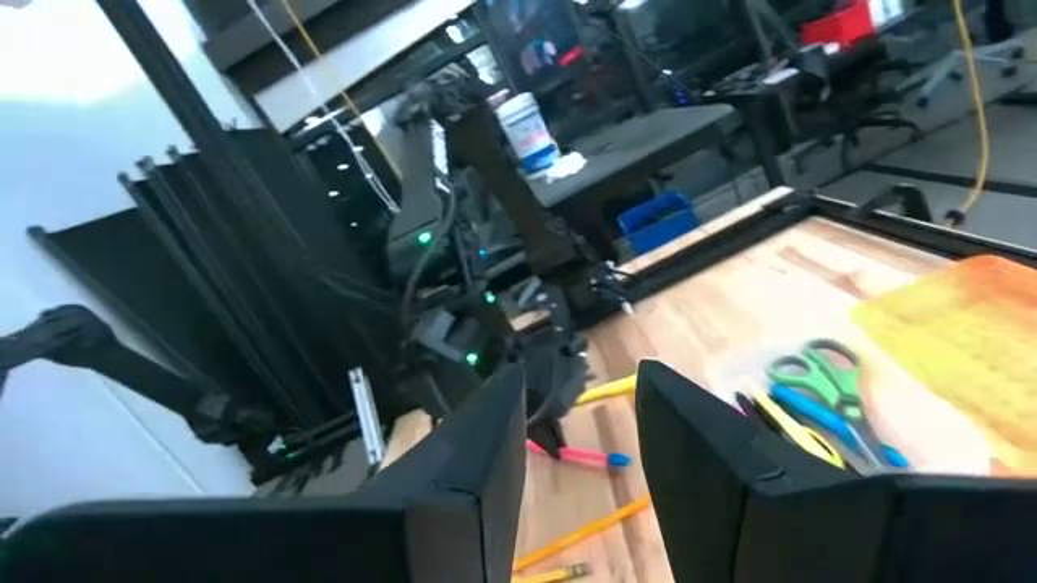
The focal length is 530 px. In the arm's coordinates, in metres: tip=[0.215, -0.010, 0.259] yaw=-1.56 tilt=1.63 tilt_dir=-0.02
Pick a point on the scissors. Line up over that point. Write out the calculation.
Scissors: at (807, 371)
Spot straight below the gripper: below the picture
Offset right in the picture ≈ 0.140 m
Offset up in the picture ≈ 0.327 m
Picture right, in the arm's axes = (cos(yaw), sin(yaw)) = (cos(-1.56), sin(-1.56)) = (0.011, -1.000)
Picture up, in the arm's axes = (-sin(yaw), cos(yaw)) = (1.000, 0.011)
Move = offset right × picture right + offset up × picture up = 0.140 × (0.011, -1.000) + 0.327 × (1.000, 0.011) = (0.329, -0.136) m
Target = tip + move = (0.215, -0.010) + (0.329, -0.136) = (0.544, -0.146) m
Length of the move = √(0.329² + (-0.136)²) = 0.356 m
Lined up before the move (within 0.02 m)? 0.356 ≥ 0.02, so no
